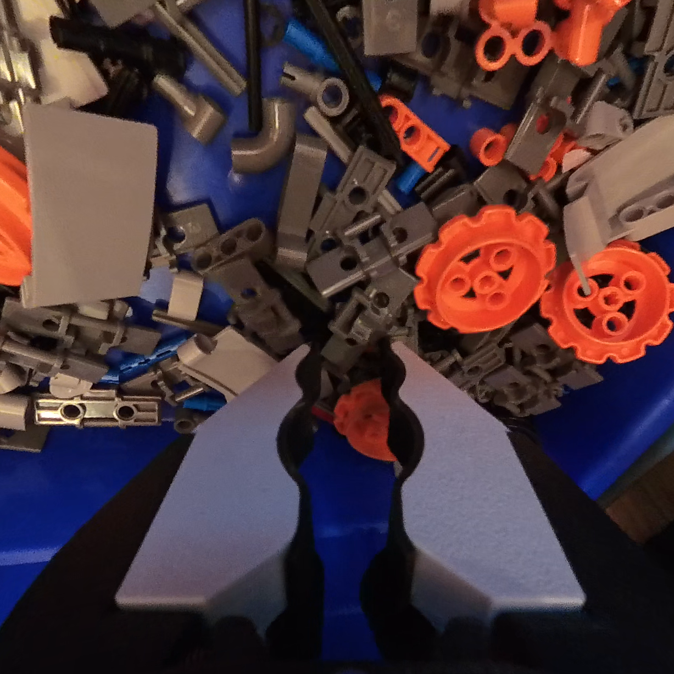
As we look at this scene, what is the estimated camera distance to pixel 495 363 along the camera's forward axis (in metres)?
0.15

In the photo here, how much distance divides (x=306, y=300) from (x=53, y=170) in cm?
6.8

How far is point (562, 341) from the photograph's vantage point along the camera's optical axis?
142 mm

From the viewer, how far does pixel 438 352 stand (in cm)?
15.3

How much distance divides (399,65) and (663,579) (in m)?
0.12

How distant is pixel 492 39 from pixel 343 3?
35mm

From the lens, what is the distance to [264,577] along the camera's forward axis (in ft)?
0.21

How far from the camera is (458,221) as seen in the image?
0.383 ft

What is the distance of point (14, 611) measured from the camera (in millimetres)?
59

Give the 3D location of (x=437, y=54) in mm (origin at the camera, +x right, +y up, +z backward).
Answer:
(24, 65, -112)

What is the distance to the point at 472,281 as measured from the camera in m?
0.13

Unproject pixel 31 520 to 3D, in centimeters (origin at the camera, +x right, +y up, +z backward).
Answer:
(-9.2, -5.6, -13.2)

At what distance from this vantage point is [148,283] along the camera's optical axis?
135 mm

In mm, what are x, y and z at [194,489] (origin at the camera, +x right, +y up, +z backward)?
(-26, -28, -79)

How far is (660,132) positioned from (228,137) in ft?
0.37

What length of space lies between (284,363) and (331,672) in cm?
7.9

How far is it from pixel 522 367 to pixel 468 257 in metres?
0.05

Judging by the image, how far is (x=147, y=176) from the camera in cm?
10.3
